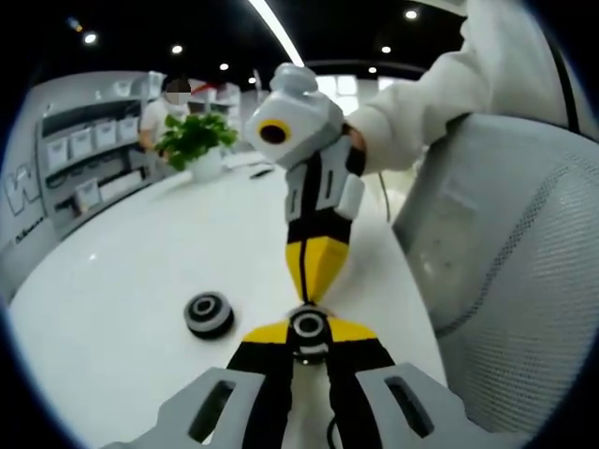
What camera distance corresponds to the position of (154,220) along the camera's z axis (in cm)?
38.8

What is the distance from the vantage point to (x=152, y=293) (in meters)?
0.173

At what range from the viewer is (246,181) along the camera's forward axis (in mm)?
611

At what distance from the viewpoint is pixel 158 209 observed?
47.2 cm

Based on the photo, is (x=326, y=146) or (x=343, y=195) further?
(x=326, y=146)

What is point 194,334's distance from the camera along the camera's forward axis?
12.9 cm

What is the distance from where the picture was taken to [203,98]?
8.562 ft

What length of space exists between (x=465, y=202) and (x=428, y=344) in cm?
15.5

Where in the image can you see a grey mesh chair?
(505,280)

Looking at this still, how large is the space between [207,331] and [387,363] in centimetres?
12.5

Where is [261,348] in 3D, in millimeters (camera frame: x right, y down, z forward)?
(-18, 51, 72)

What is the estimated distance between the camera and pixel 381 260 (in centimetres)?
20.9

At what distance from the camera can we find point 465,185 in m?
0.167

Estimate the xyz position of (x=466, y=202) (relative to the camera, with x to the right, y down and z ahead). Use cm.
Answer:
(17.8, -2.9, 16.3)

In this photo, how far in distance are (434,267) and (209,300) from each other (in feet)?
0.777

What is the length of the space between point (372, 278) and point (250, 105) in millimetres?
5411

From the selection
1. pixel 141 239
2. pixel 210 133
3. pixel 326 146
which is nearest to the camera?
pixel 326 146

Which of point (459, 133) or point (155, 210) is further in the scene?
point (155, 210)
